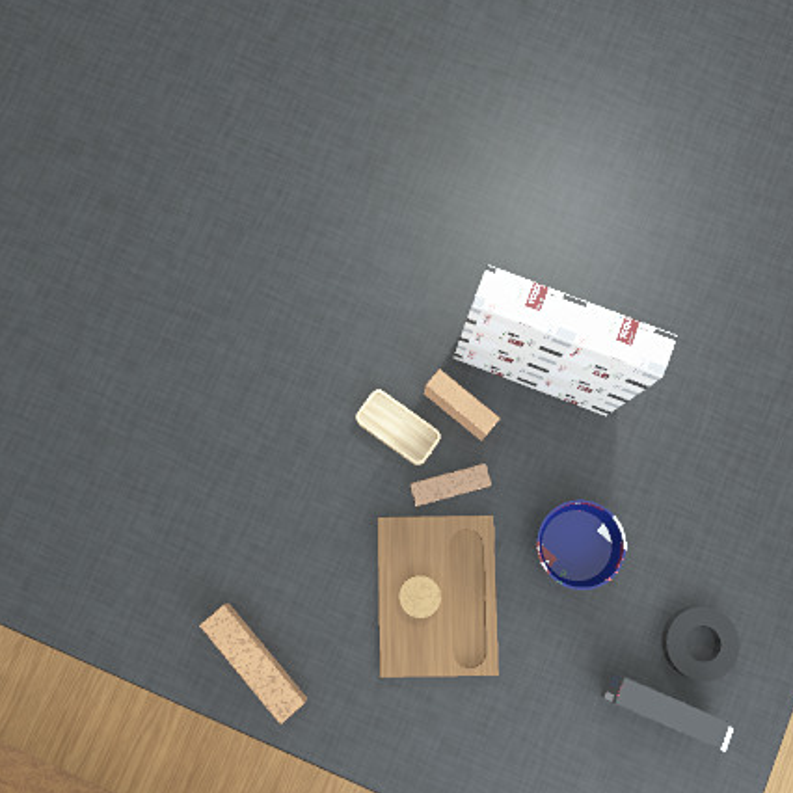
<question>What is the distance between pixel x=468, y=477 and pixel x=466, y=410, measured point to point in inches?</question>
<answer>2.8 inches.</answer>
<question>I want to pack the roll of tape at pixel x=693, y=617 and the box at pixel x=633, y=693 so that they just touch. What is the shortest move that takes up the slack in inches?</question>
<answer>0.9 inches.</answer>
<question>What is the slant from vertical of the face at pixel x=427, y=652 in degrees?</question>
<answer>90°.</answer>
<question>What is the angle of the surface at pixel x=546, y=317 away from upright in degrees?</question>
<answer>90°.</answer>
